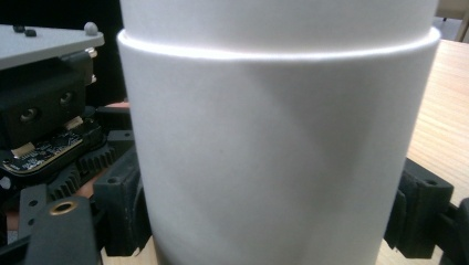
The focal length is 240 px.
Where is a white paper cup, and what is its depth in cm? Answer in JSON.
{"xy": [277, 149], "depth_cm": 4.3}
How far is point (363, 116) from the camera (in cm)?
4.2
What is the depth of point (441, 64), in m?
0.36
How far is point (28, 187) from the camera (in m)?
0.11
